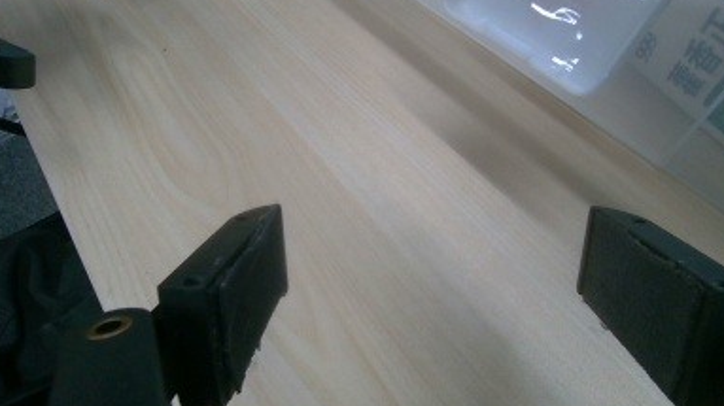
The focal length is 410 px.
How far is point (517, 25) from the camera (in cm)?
14.2
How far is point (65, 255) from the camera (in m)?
0.27
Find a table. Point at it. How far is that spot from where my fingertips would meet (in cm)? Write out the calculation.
Where the fingertips would meet: pixel (426, 223), depth ≈ 11.2 cm
Table: pixel (307, 208), depth ≈ 18.2 cm
Ahead = object depth - fingertip depth = 18.2 - 11.2 = 7.0 cm
Right of the fingertips ≈ -4.7 cm
Down from the fingertips ≈ -0.3 cm
Distance = √(ahead² + right² + down²) = √(7.0² + (-4.7)² + (-0.3)²) = 8.4 cm
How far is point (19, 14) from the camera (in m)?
0.27
